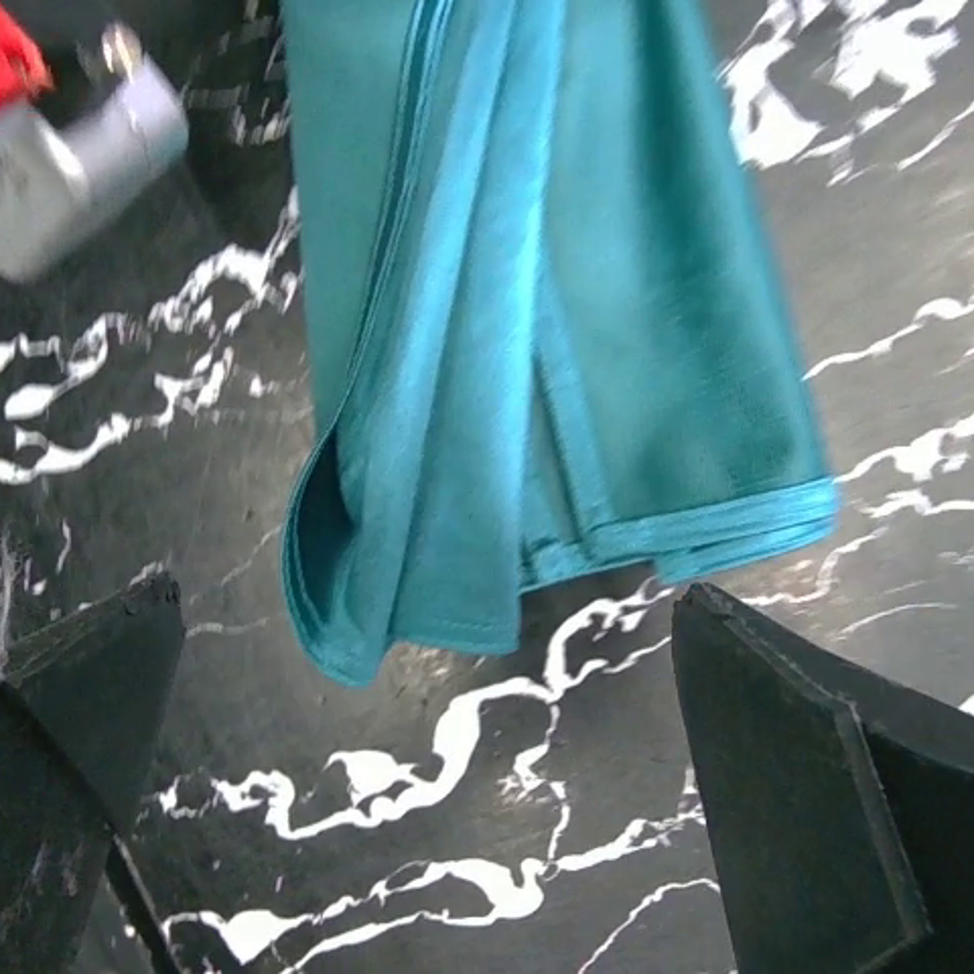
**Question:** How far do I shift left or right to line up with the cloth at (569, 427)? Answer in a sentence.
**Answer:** It comes to 34mm to the right.

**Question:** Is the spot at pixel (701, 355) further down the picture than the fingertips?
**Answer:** No.

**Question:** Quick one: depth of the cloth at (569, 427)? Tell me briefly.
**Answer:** 220mm, roughly.

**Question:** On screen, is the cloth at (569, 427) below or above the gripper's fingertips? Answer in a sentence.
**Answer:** In the picture, the cloth at (569, 427) is above the gripper's fingertips.

